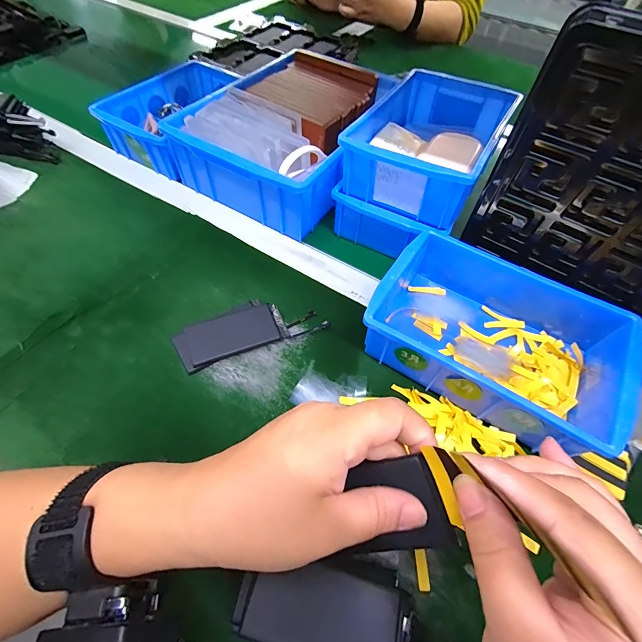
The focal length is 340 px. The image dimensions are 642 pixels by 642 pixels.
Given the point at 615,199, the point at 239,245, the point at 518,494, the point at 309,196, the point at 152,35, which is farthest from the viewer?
the point at 152,35

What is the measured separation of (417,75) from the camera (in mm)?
409

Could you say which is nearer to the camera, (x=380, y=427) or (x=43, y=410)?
(x=380, y=427)

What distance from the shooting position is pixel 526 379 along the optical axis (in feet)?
0.992

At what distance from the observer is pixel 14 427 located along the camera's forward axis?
0.896 ft

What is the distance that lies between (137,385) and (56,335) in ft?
0.324

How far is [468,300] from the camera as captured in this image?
0.358 meters

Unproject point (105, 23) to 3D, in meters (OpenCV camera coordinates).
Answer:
(-0.745, -1.029, 1.174)

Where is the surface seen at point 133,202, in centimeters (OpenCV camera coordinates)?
(-24.3, -15.3, 43.8)

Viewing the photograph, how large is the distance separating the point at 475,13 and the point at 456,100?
1.870 ft

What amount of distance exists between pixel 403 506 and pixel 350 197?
0.981 feet

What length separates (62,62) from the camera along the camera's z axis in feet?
2.415

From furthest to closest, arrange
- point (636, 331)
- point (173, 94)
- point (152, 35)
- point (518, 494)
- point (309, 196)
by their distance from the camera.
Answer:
point (152, 35), point (173, 94), point (309, 196), point (636, 331), point (518, 494)

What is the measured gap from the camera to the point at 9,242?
0.370 meters

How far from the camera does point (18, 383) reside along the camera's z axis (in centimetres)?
29.2

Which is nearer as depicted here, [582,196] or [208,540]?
[208,540]

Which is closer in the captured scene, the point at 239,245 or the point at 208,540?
the point at 208,540

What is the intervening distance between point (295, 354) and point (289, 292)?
75mm

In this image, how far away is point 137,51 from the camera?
1.328 m

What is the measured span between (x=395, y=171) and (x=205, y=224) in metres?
0.234

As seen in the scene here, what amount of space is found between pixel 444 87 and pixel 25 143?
1.808 ft

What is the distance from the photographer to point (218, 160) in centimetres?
36.8

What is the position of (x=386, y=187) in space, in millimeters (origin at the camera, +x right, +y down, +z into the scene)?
(64, -132, 339)
